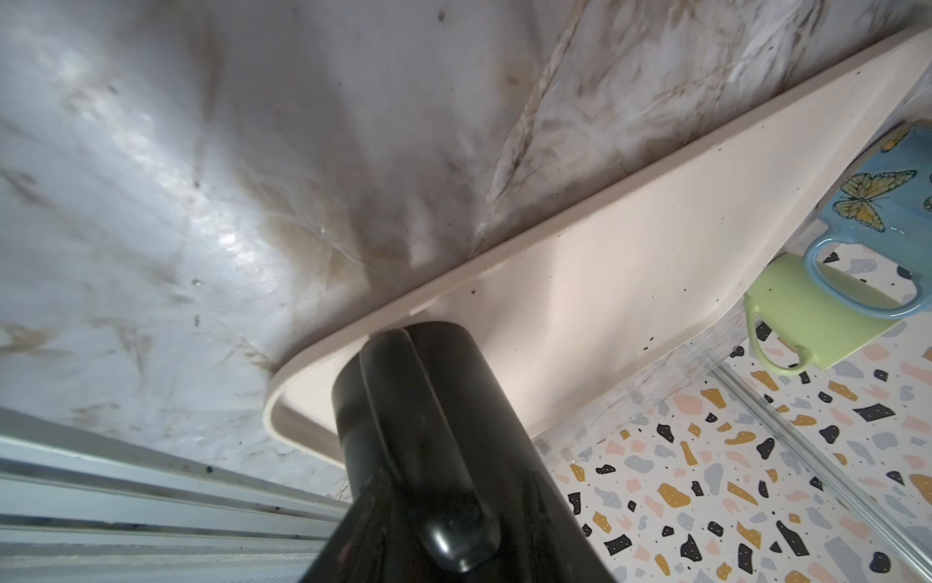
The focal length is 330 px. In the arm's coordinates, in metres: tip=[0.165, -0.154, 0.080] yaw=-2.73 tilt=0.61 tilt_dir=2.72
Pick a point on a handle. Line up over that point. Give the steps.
Handle: pixel (457, 527)
Going straight down, the gripper lands at: (457, 496)
Gap right in the picture: about -0.004 m
Gap up in the picture: about 0.016 m (measured in the arm's xy plane; from this camera angle, the point appears below the landing spot)
Picture right, in the arm's axes = (cos(yaw), sin(yaw)) = (cos(-2.73), sin(-2.73)) = (-0.916, -0.400)
Picture up, in the arm's axes = (-sin(yaw), cos(yaw)) = (0.400, -0.916)
Move = gap right * picture right + gap up * picture up = -0.004 * (-0.916, -0.400) + 0.016 * (0.400, -0.916) = (0.010, -0.013) m
Goal = tip + move = (0.165, -0.154) + (0.010, -0.013) = (0.175, -0.167) m
Distance to move = sqrt(0.010^2 + (-0.013)^2) = 0.016 m
Lined up before the move (within 0.02 m)? 0.016 < 0.02, so yes
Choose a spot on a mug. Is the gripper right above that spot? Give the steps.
Mug: pixel (813, 322)
Going straight down, the gripper lands at: (457, 496)
Gap right in the picture: about 0.398 m
Gap up in the picture: about -0.158 m (measured in the arm's xy plane; from this camera angle, the point appears above the landing spot)
Picture right, in the arm's axes = (cos(yaw), sin(yaw)) = (cos(-2.73), sin(-2.73)) = (-0.916, -0.400)
Picture up, in the arm's axes = (-sin(yaw), cos(yaw)) = (0.400, -0.916)
Move = gap right * picture right + gap up * picture up = 0.398 * (-0.916, -0.400) + (-0.158) * (0.400, -0.916) = (-0.428, -0.014) m
Goal = tip + move = (0.165, -0.154) + (-0.428, -0.014) = (-0.263, -0.168) m
Distance to move = sqrt((-0.428)^2 + (-0.014)^2) = 0.428 m
Lined up (within 0.02 m)? 0.428 >= 0.02, so no
